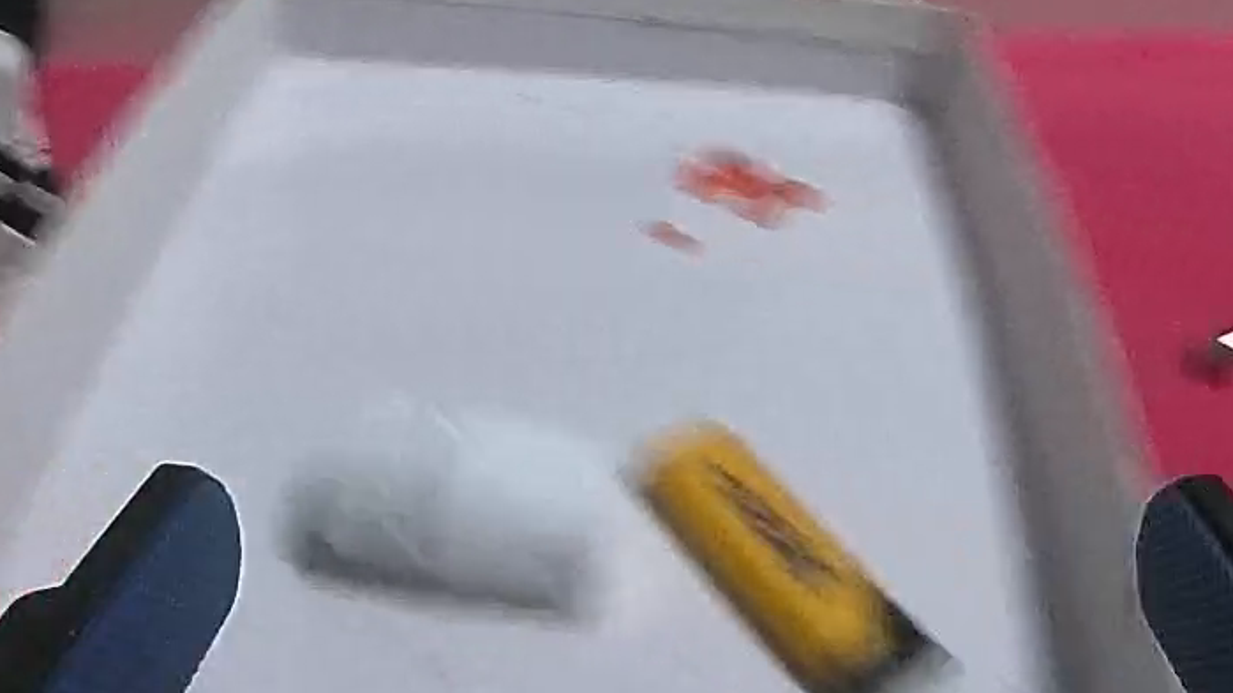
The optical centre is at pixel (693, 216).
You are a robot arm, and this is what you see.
With axes x forward, y right, z up, give the vector in inches that goes from the camera to the yellow lighter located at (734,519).
8.8, 0.4, -2.8
